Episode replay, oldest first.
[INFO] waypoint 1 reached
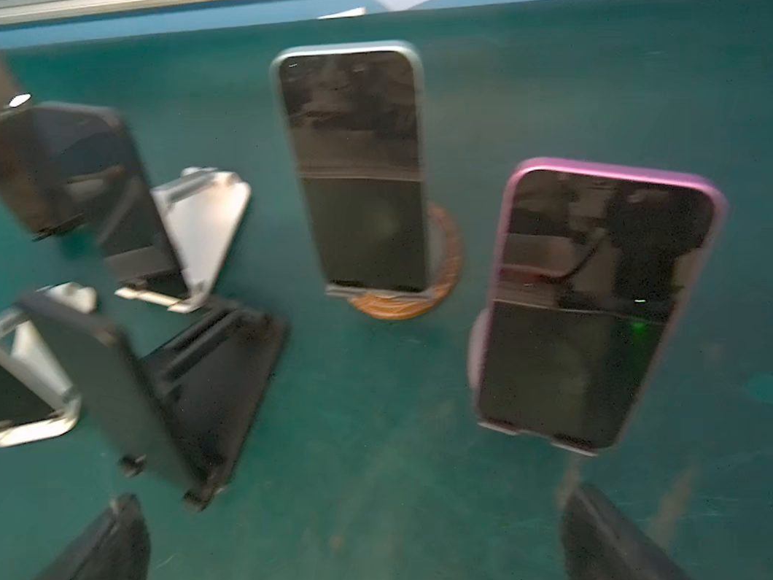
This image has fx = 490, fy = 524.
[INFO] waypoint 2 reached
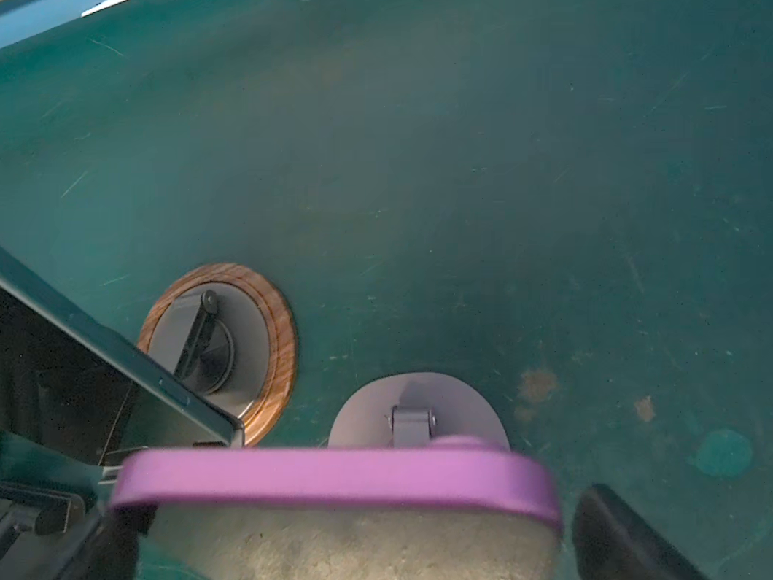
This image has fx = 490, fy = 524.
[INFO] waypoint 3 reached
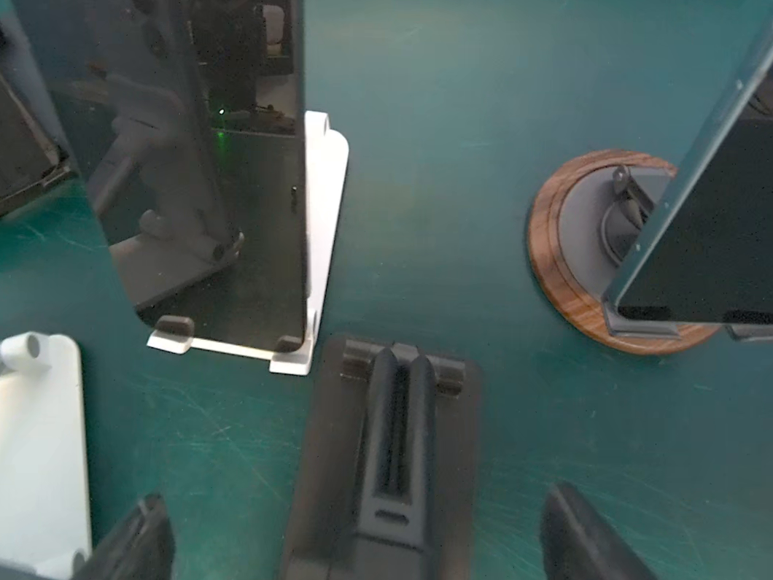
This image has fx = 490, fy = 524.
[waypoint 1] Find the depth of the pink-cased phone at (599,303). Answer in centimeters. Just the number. 20.3
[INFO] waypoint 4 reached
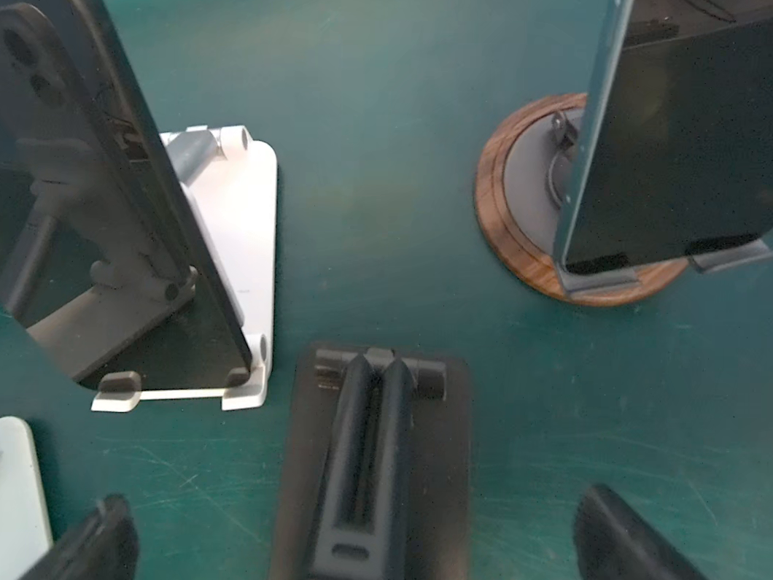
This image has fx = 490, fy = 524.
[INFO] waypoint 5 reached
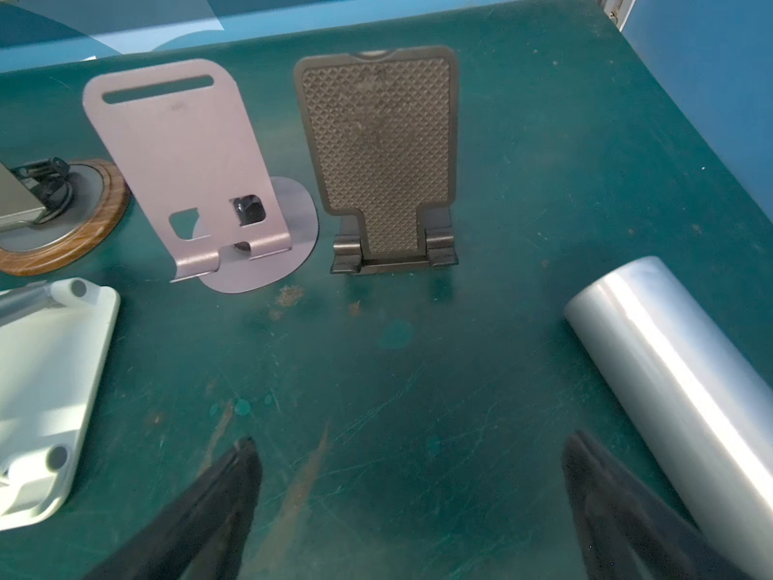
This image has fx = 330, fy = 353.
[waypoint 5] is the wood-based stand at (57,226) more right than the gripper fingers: no
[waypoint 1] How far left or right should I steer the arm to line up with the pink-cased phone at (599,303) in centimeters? 10.7 right
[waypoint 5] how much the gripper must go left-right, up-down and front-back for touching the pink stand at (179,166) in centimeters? 9.9 left, 6.0 up, 8.8 forward
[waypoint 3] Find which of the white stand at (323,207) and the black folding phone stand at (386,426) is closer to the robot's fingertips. black folding phone stand
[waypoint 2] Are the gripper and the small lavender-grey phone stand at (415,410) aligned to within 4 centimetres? no
